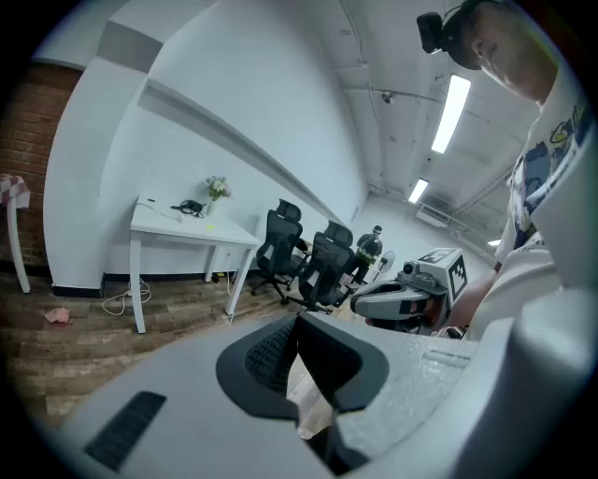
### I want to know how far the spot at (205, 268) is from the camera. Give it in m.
The spot at (205, 268) lies at roughly 1.38 metres from the camera.

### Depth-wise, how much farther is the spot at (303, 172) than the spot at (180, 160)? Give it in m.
The depth gap between the spot at (180, 160) and the farther spot at (303, 172) is 0.97 metres.

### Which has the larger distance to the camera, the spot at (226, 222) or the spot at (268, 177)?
Measured from the camera, the farther of the spot at (226, 222) and the spot at (268, 177) is the spot at (268, 177).

